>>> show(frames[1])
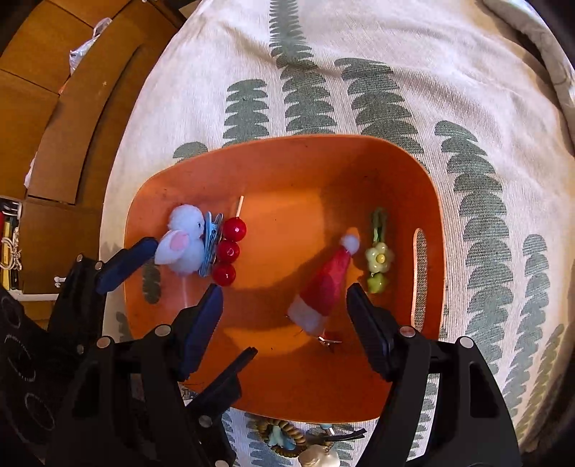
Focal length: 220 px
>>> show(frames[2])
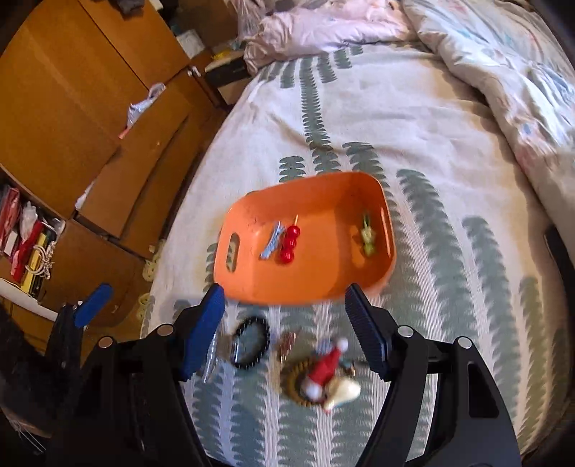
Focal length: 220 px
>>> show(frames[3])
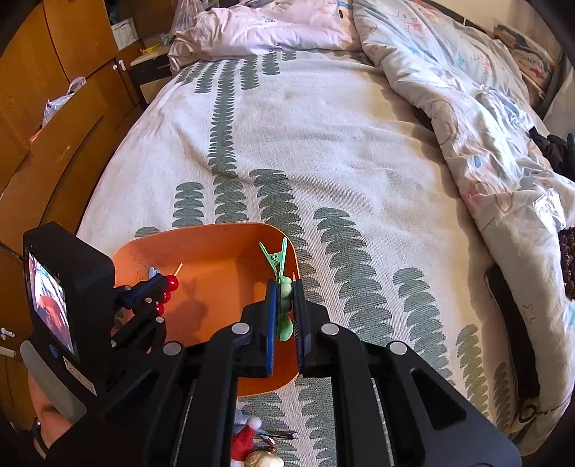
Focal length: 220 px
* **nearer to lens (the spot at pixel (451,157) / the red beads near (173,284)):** the red beads near (173,284)
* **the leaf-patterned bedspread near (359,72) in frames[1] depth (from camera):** 15 centimeters
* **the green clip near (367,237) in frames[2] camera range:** 26 centimeters
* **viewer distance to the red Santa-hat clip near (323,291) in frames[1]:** 13 centimeters
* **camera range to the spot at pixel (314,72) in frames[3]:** 49 centimeters
